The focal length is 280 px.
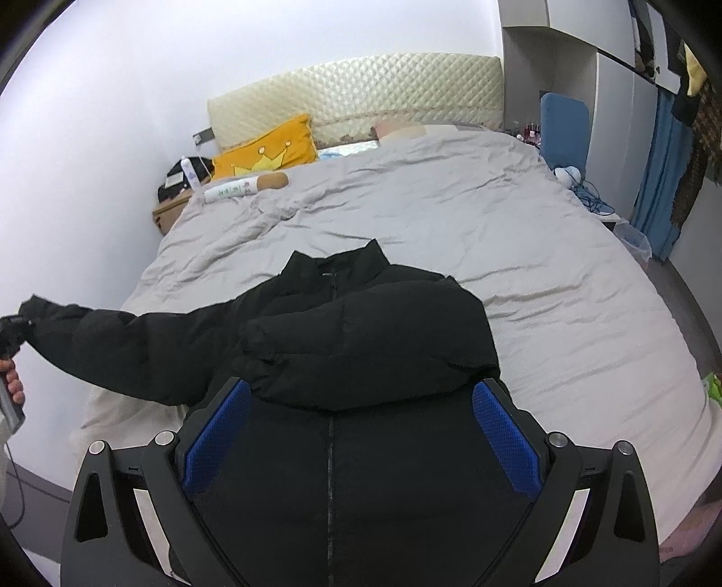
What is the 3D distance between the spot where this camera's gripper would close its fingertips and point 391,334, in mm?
257

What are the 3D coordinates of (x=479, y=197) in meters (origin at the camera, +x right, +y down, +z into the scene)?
(0.425, -0.362, 0.842)

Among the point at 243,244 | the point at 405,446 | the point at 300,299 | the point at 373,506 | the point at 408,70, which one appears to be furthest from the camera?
the point at 408,70

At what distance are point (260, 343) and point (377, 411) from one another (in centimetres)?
21.7

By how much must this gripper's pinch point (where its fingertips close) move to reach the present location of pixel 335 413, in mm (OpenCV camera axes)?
(-33, 136, 280)

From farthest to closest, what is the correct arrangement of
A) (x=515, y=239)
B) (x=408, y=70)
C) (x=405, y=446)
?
(x=408, y=70) > (x=515, y=239) > (x=405, y=446)

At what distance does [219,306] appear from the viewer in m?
0.566

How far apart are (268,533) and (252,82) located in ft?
6.502

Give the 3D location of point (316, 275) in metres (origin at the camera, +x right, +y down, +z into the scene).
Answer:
(-0.087, -0.059, 0.600)

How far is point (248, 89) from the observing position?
1.185 meters

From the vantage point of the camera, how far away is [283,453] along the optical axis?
14.51 inches

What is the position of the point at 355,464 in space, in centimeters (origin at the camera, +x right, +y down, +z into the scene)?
(-0.1, 23.3, 35.2)

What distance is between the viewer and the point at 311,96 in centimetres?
125.5

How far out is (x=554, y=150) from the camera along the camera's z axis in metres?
1.023

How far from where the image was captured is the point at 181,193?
1419mm

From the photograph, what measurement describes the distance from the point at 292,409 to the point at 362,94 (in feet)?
5.242

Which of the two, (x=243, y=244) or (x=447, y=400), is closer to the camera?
(x=447, y=400)

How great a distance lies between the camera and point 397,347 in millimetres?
375

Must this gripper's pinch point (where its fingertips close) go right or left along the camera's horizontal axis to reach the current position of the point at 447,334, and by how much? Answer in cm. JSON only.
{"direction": "right", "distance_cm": 12.7}

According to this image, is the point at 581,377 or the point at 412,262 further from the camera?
the point at 412,262

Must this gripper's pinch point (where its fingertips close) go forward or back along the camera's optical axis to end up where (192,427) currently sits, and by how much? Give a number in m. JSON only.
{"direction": "back", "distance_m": 0.052}

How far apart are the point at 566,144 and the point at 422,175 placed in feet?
3.109

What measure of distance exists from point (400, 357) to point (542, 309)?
376 millimetres

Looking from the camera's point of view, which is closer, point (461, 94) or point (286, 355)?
point (286, 355)

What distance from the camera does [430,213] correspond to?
31.72 inches

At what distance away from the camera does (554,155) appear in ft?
3.419

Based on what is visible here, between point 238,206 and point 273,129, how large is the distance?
64.5cm
